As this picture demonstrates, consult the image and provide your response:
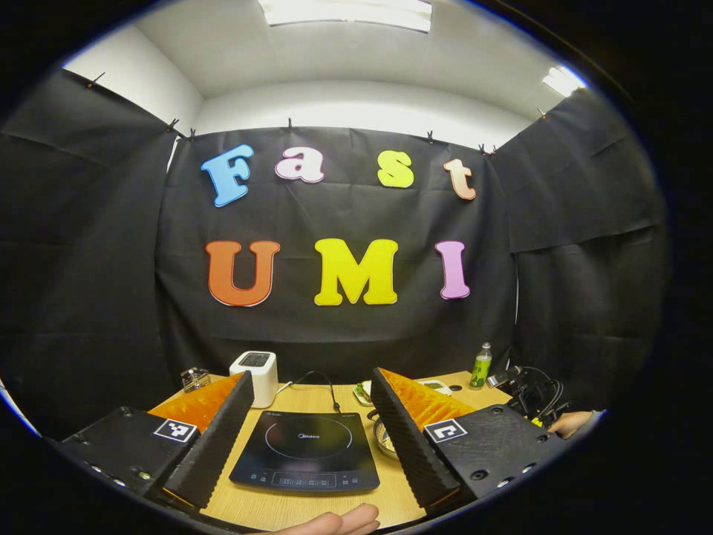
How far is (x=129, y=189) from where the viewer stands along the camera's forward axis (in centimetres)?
54.8

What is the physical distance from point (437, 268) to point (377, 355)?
1.633 feet

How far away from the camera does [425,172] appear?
1.131m

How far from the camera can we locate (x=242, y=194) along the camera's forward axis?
0.915 meters

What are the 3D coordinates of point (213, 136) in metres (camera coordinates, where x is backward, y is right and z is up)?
(-0.907, -0.718, 0.807)

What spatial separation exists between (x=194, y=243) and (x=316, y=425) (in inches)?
35.23

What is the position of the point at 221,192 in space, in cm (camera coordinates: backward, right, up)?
(-89.1, -59.0, 38.9)

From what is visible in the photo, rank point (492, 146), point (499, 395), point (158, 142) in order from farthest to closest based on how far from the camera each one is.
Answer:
1. point (492, 146)
2. point (158, 142)
3. point (499, 395)

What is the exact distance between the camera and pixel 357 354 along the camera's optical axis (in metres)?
0.915

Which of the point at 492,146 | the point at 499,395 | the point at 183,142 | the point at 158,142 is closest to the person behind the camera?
the point at 499,395

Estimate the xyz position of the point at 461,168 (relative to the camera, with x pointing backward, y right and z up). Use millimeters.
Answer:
(-1173, 630, 640)

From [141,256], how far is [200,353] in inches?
20.45

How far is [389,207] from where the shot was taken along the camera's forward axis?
41.34 inches

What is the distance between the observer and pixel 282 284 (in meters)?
0.905

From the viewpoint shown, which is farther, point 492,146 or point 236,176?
point 492,146

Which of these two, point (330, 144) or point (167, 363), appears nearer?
point (167, 363)

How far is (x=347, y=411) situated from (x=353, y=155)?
1206 mm

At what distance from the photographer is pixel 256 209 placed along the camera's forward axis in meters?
0.924

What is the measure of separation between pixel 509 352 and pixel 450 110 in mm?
1932

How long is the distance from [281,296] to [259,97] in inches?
78.86

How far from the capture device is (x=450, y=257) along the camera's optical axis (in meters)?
1.048

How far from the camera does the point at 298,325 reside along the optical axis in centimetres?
89.3

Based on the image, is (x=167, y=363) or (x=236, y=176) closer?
(x=167, y=363)
